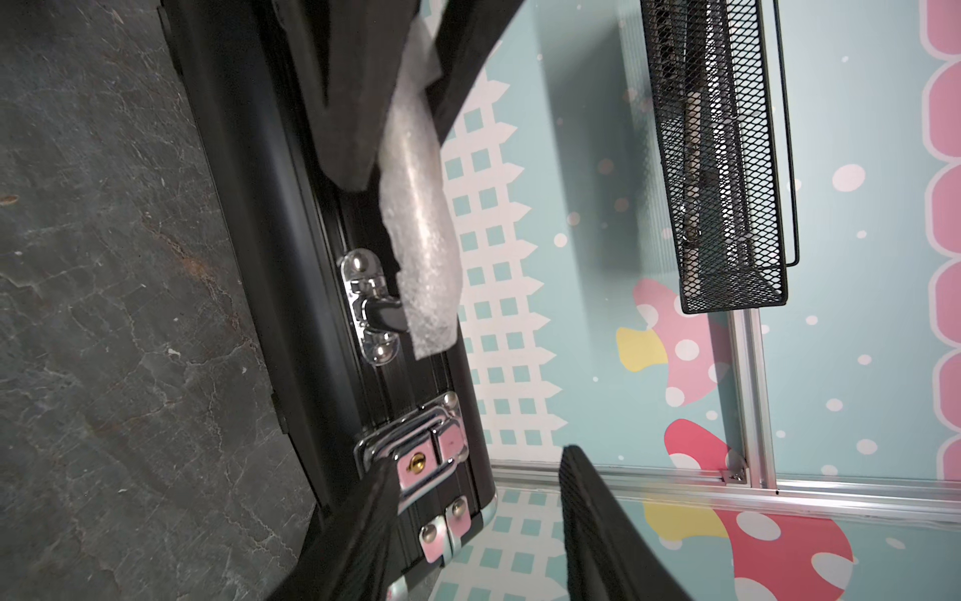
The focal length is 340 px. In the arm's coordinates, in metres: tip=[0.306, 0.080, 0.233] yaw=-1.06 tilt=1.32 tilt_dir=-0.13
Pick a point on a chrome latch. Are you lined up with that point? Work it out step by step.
Chrome latch: pixel (425, 441)
Going straight down, the gripper lands at: (79, 466)
Offset right in the image: about 0.009 m
Offset up in the image: about 0.011 m
Image right, in the arm's axes = (cos(yaw), sin(yaw)) = (cos(-1.06), sin(-1.06)) = (0.489, -0.872)
Image up, in the arm's axes = (-sin(yaw), cos(yaw)) = (0.872, 0.489)
Move = offset right * image right + offset up * image up = 0.009 * (0.489, -0.872) + 0.011 * (0.872, 0.489) = (0.014, -0.002) m
Goal = tip + move = (0.306, 0.080) + (0.014, -0.002) = (0.320, 0.078) m
Length of the move = sqrt(0.014^2 + (-0.002)^2) = 0.014 m
Lined up (within 0.02 m)? 0.014 < 0.02, so yes
